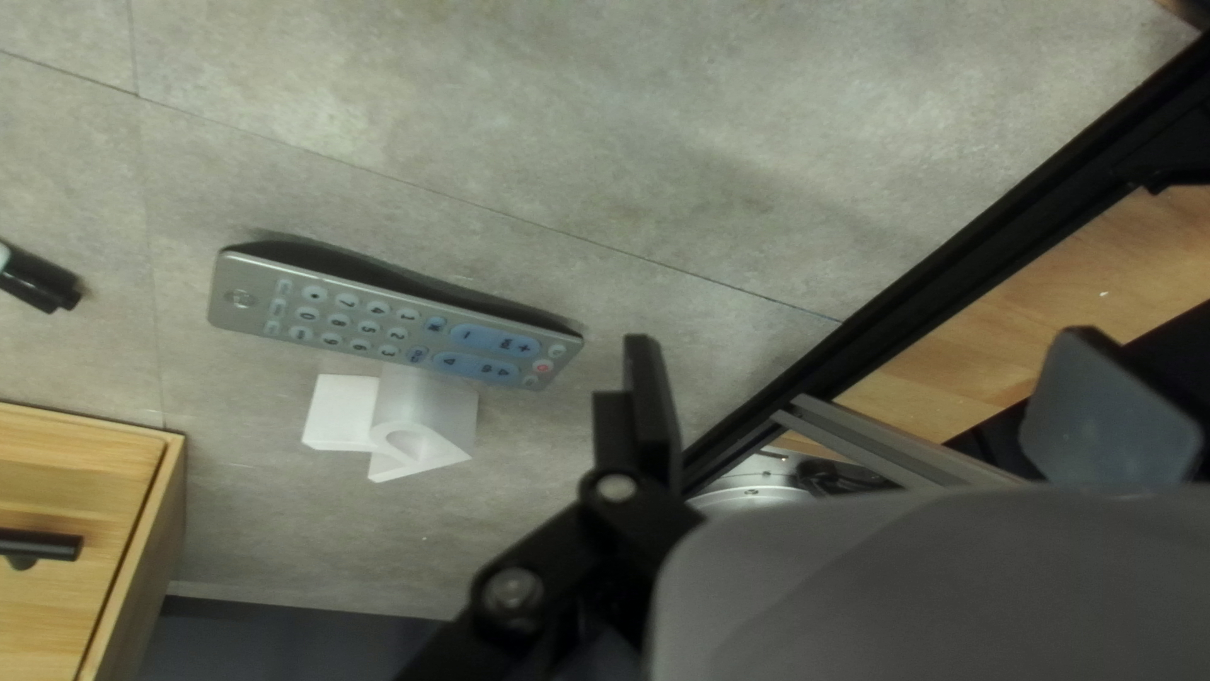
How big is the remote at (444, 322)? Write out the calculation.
Real span ≈ 15.0 cm
Opposite edges: (213, 274), (578, 351)
Span in the image = √((578 - 213)² + (351 - 274)²) = 373 px
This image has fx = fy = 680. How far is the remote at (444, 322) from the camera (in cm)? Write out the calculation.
Depth = focal length · real span / span in the image = 680 · 15.0 / 373 = 27.3 cm
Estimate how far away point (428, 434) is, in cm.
33.1
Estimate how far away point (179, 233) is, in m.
0.273
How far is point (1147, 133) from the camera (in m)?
0.224
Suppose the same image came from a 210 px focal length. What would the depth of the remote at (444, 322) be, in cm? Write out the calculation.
Depth = focal length · real span / span in the image = 210 · 15.0 / 373 = 8.4 cm
